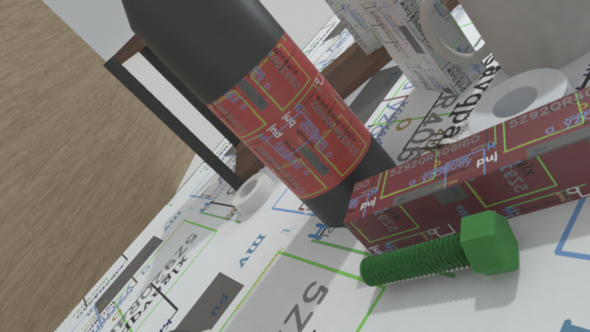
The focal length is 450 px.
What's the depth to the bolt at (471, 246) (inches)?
9.5
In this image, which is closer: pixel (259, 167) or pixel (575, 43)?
pixel (575, 43)
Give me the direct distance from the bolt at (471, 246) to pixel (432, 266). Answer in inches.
1.3
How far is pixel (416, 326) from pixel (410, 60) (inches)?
10.8
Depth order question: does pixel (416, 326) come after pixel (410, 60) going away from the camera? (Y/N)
N
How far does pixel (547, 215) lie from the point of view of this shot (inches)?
10.2
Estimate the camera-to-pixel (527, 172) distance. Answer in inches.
9.8
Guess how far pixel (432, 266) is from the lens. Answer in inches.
10.5
